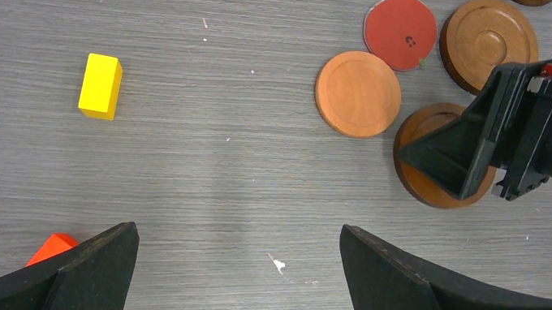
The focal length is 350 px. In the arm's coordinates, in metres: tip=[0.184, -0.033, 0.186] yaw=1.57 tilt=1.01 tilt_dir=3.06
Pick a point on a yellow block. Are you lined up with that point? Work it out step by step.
Yellow block: at (104, 69)
Where the gripper would land if it went straight down: (215, 232)
Gap right in the picture: about -0.099 m
Gap up in the picture: about 0.140 m
Picture right, in the arm's axes = (cos(yaw), sin(yaw)) = (cos(1.57), sin(1.57)) = (0.001, 1.000)
Picture up, in the arm's axes = (-sin(yaw), cos(yaw)) = (-1.000, 0.001)
Move = gap right * picture right + gap up * picture up = -0.099 * (0.001, 1.000) + 0.140 * (-1.000, 0.001) = (-0.140, -0.099) m
Target = tip + move = (0.184, -0.033) + (-0.140, -0.099) = (0.044, -0.132) m
Distance to move = sqrt((-0.140)^2 + (-0.099)^2) = 0.171 m
Lined up (within 0.02 m)? 0.171 >= 0.02, so no
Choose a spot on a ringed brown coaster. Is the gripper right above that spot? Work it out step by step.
Ringed brown coaster: at (437, 115)
Where the gripper would land if it went straight down: (215, 232)
Gap right in the picture: about 0.225 m
Gap up in the picture: about 0.119 m
Picture right, in the arm's axes = (cos(yaw), sin(yaw)) = (cos(1.57), sin(1.57)) = (0.001, 1.000)
Picture up, in the arm's axes = (-sin(yaw), cos(yaw)) = (-1.000, 0.001)
Move = gap right * picture right + gap up * picture up = 0.225 * (0.001, 1.000) + 0.119 * (-1.000, 0.001) = (-0.119, 0.225) m
Target = tip + move = (0.184, -0.033) + (-0.119, 0.225) = (0.065, 0.192) m
Distance to move = sqrt((-0.119)^2 + 0.225^2) = 0.255 m
Lined up (within 0.02 m)? 0.255 >= 0.02, so no
